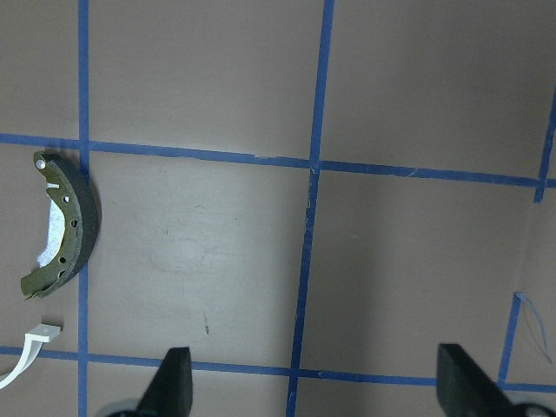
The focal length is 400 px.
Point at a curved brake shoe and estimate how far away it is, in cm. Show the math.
Position in the image: (74, 217)
Edges: (56, 289), (69, 162)
Size in the image = sqrt((69 - 56)**2 + (289 - 162)**2) = 128 px
True size ~ 13.2 cm
Depth = focal length * true size / size in the image = 400 * 13.2 / 128 = 41.2 cm
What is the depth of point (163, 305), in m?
0.446
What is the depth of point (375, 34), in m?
0.399
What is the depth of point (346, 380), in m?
0.463
